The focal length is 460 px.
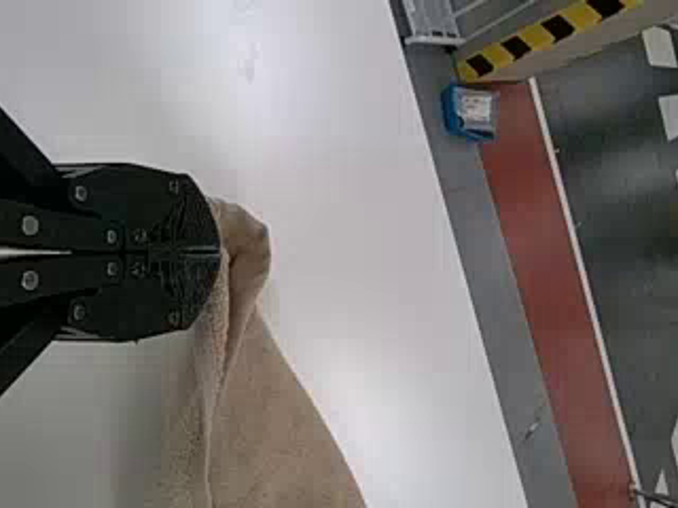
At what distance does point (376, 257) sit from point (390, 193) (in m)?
0.081

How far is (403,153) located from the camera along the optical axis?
0.552m

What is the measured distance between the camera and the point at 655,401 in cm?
356.5

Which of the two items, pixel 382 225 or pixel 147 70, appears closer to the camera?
pixel 147 70

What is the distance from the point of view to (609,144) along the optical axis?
3.676 meters

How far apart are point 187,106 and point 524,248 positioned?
7.562 ft

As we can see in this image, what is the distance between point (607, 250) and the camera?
3284mm

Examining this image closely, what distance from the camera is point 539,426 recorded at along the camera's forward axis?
88.08 inches

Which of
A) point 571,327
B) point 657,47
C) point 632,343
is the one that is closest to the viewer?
point 571,327

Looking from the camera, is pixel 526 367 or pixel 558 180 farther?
pixel 558 180

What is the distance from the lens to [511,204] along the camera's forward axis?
237.0cm

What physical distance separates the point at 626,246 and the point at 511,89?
1936 millimetres

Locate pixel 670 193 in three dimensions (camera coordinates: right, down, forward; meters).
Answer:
(3.838, -0.699, 4.993)

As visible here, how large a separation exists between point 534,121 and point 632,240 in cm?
181.2

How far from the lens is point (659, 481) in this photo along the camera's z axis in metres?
3.356

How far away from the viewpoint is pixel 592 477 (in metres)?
2.569

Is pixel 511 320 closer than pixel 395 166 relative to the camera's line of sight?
No

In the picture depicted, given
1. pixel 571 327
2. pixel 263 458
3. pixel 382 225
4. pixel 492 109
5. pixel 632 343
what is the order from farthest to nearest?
pixel 632 343
pixel 571 327
pixel 492 109
pixel 382 225
pixel 263 458

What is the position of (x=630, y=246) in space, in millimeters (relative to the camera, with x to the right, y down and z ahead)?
(2477, -62, 3702)

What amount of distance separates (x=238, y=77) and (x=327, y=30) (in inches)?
5.46

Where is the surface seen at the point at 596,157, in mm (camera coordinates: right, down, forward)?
(2004, -751, 3409)

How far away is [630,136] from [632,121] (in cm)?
23.5

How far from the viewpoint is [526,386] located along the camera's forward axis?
2207mm
